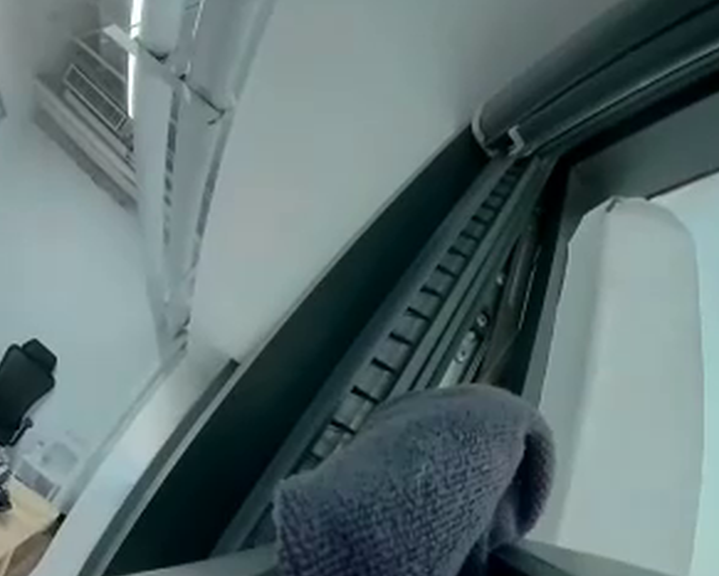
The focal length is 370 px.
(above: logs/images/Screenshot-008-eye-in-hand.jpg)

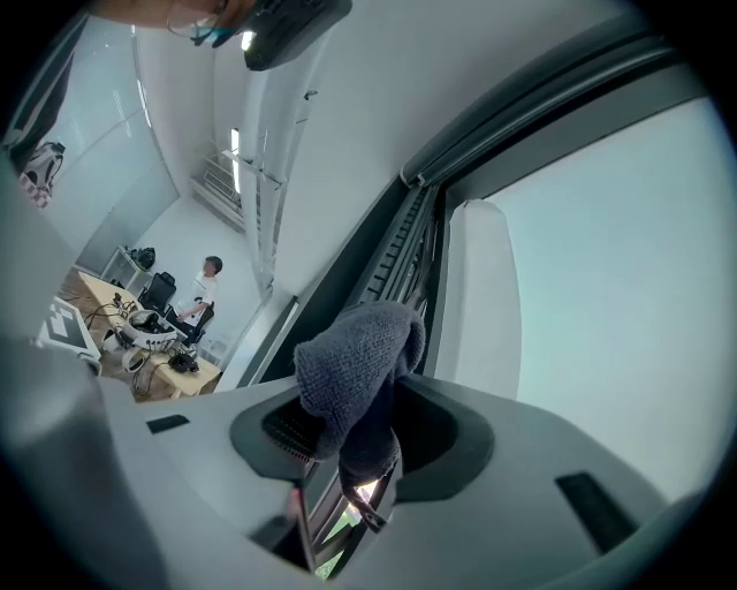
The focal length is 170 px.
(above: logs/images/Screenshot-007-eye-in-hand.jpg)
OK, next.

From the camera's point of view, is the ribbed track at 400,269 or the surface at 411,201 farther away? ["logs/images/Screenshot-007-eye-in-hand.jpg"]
The surface at 411,201

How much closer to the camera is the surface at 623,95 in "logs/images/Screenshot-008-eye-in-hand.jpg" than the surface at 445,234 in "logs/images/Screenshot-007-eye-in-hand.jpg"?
5.3 centimetres

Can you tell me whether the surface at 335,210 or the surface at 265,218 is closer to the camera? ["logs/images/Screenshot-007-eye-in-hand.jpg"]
The surface at 335,210

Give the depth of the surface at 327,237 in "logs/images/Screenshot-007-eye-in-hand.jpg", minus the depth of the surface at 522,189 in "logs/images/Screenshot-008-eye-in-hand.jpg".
45.5 centimetres

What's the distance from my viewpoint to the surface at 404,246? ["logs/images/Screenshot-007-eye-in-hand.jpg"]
17.8 centimetres

